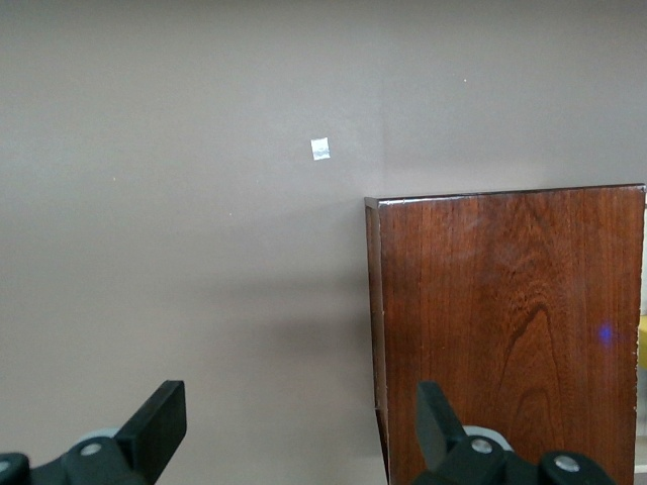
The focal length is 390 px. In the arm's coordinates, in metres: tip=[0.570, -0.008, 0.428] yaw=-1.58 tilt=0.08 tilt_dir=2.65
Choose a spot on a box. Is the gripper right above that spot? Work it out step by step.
Box: at (504, 322)
Where the gripper would land: (330, 243)
Error right in the picture ≈ 0.177 m
Error up in the picture ≈ -0.051 m
Picture right, in the arm's axes = (cos(yaw), sin(yaw)) = (cos(-1.58), sin(-1.58)) = (-0.009, -1.000)
Picture up, in the arm's axes = (-sin(yaw), cos(yaw)) = (1.000, -0.009)
Move = error right × picture right + error up × picture up = 0.177 × (-0.009, -1.000) + (-0.051) × (1.000, -0.009) = (-0.053, -0.177) m
Goal = tip + move = (0.570, -0.008) + (-0.053, -0.177) = (0.517, -0.185) m
Length of the move = √((-0.053)² + (-0.177)²) = 0.185 m
Lined up (within 0.02 m)? 0.185 ≥ 0.02, so no
